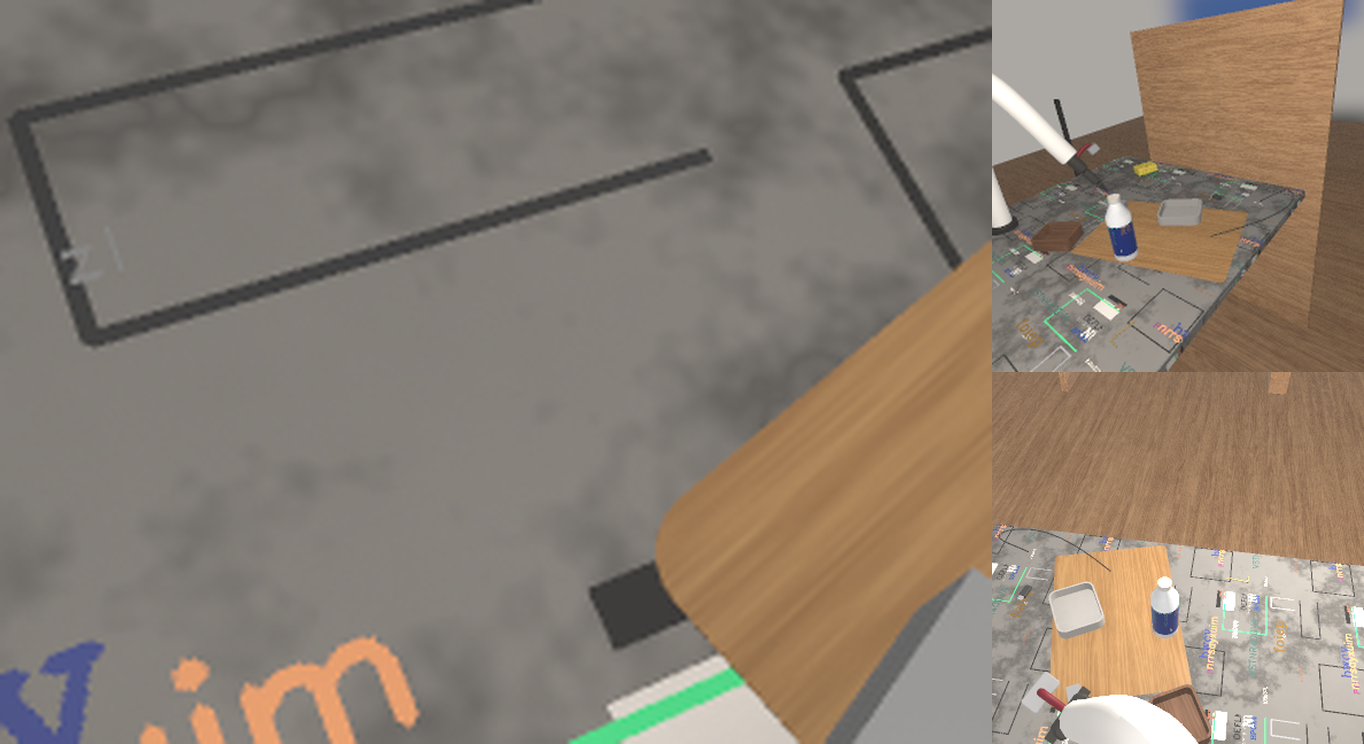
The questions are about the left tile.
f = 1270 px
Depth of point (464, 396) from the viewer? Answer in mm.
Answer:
The depth is 208 mm.
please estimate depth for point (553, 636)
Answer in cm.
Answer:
Somewhere near 19.2 cm.
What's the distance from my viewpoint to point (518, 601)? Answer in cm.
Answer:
19.4 cm.
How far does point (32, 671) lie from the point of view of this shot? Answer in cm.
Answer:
18.8 cm, roughly.
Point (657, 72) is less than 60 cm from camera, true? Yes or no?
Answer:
Yes
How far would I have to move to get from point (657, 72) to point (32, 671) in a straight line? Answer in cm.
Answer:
It comes to 14.4 cm.
